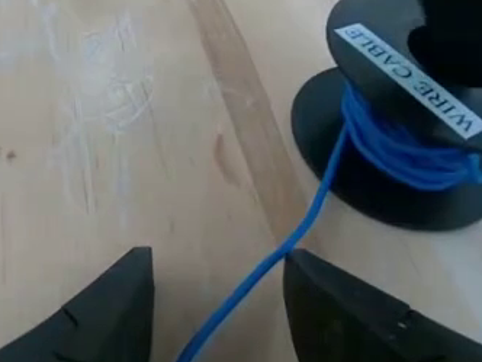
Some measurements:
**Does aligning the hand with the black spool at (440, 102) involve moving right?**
Yes

